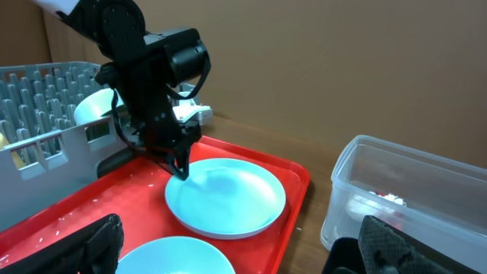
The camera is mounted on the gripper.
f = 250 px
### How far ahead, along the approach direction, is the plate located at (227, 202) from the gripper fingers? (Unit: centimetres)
About 23.3 centimetres.

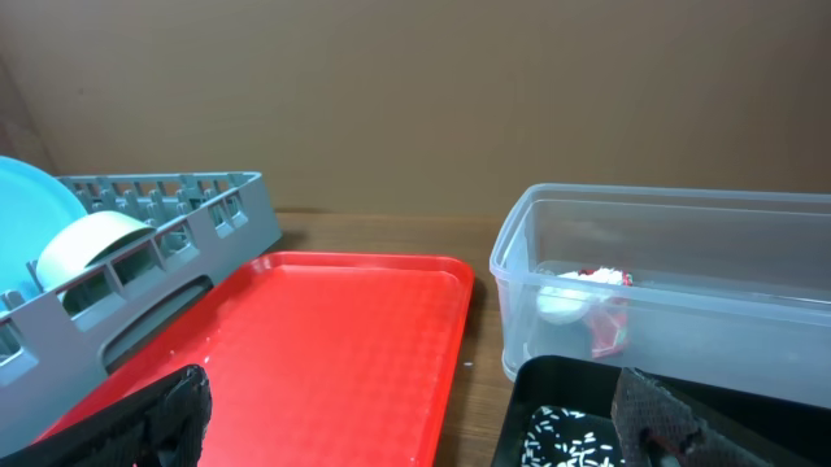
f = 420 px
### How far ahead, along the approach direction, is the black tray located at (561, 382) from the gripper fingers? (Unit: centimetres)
About 15.5 centimetres.

